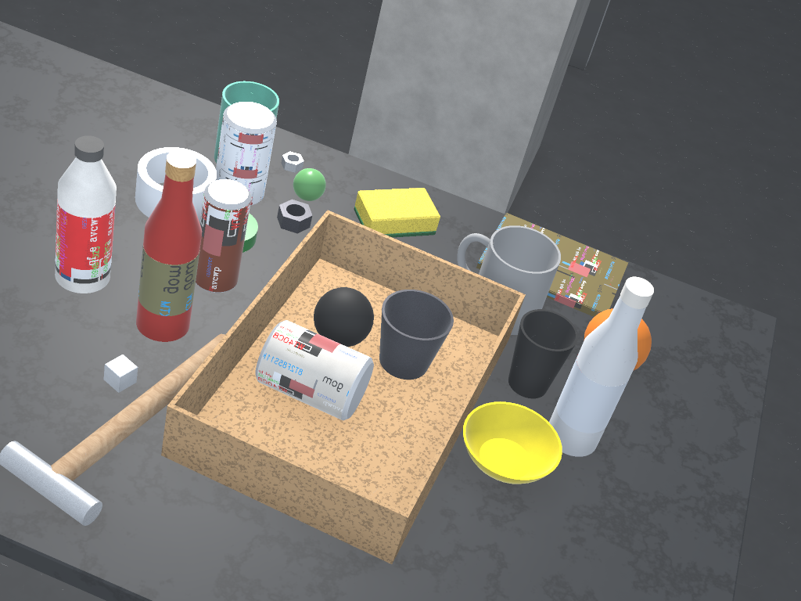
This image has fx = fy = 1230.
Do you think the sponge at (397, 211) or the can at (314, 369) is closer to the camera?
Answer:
The can, I think.
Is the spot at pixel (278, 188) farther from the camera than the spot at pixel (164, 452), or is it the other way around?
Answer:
The farther one is the spot at pixel (278, 188).
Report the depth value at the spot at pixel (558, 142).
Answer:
I'd say 3.11 m.
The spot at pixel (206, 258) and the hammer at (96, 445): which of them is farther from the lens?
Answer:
The spot at pixel (206, 258).
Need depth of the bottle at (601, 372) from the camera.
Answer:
Close to 1.29 m.
